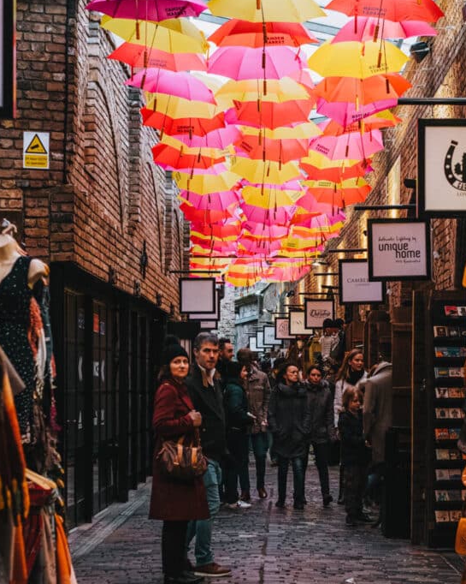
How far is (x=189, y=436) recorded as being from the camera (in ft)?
25.0

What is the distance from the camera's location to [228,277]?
113ft

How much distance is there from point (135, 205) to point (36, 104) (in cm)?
533

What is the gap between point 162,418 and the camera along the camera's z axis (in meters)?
7.55

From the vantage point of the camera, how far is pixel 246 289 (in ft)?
213

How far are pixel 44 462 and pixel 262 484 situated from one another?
366 inches

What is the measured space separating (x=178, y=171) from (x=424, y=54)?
4711 mm

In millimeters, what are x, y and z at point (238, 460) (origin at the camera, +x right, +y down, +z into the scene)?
(77, 2192, 13167)

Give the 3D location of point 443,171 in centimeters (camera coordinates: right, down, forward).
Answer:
(173, -99, 831)

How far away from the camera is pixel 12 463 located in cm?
315

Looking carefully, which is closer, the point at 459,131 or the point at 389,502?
the point at 459,131

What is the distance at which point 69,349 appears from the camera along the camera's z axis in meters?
10.6

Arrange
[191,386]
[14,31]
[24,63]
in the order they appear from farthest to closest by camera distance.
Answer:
[24,63]
[191,386]
[14,31]

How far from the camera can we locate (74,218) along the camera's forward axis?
988cm

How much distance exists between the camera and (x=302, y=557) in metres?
9.04

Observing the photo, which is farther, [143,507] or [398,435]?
[143,507]

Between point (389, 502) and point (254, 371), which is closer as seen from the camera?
point (389, 502)

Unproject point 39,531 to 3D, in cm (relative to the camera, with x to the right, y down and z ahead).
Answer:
(-94, 116, 492)

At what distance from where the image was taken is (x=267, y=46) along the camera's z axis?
1044cm

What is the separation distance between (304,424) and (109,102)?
464cm

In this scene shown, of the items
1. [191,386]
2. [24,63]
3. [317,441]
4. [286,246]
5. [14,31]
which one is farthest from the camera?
[286,246]

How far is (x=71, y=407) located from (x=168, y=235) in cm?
1065

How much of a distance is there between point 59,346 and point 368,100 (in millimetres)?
4129
